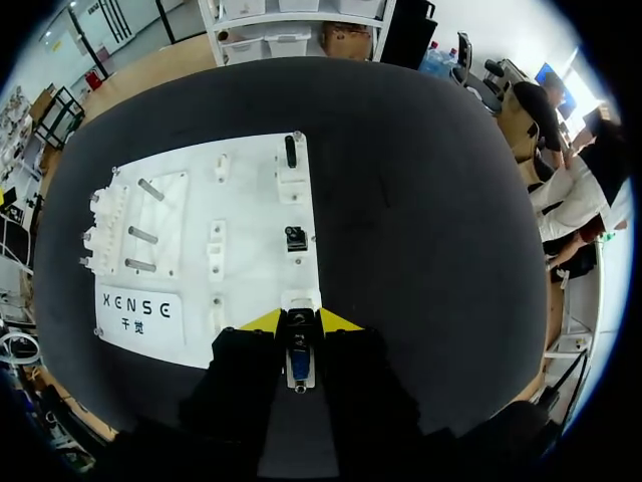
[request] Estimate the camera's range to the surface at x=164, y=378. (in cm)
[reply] 15.4
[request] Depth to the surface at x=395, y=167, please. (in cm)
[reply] 23.4
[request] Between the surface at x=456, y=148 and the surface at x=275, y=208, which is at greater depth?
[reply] surface at x=456, y=148
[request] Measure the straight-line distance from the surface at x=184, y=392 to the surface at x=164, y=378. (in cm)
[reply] 2.8
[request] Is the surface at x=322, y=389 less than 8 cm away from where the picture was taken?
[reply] No
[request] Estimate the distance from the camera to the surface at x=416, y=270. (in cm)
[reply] 20.1
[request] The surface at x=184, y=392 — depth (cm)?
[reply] 15.2
